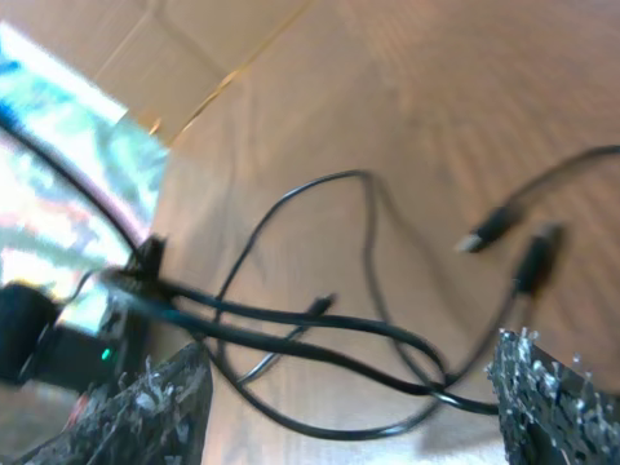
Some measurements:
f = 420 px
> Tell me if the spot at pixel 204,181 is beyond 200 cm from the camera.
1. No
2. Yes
1
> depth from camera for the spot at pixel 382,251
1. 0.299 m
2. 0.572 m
1
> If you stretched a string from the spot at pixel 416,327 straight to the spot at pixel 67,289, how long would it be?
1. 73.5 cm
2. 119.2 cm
2
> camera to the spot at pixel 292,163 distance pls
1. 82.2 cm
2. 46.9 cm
2
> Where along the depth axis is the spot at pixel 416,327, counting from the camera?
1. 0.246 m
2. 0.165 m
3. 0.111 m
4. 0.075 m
1
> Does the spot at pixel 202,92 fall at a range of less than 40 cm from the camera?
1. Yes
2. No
2
